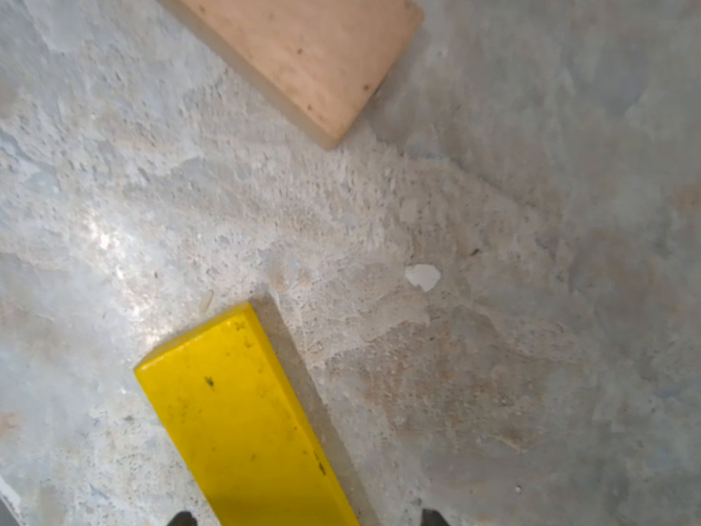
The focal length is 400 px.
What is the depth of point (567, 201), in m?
0.107
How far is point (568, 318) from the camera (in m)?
0.112
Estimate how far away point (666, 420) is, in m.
0.120
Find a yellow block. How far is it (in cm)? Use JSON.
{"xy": [213, 380], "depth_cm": 9.3}
